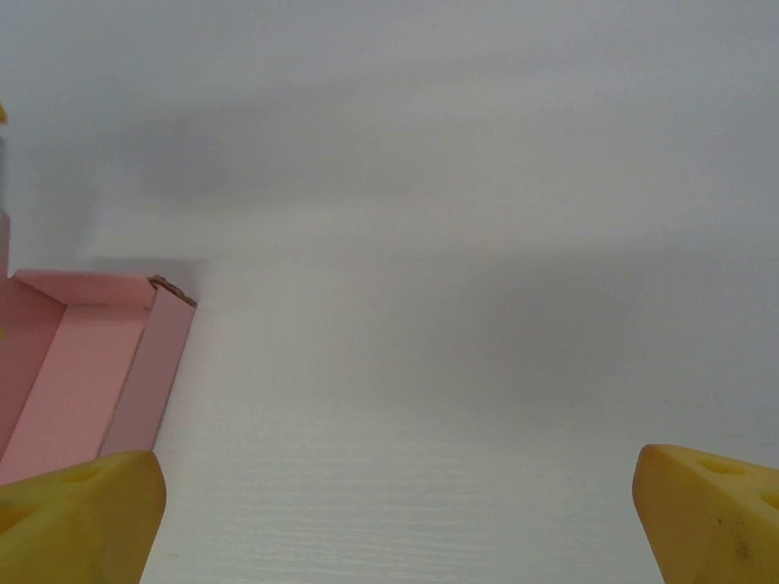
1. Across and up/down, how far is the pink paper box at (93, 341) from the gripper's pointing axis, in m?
It's 0.186 m left and 0.083 m down.
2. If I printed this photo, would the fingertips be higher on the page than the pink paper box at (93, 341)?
No.
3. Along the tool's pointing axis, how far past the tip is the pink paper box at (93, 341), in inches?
7.1 in from the fingertips.
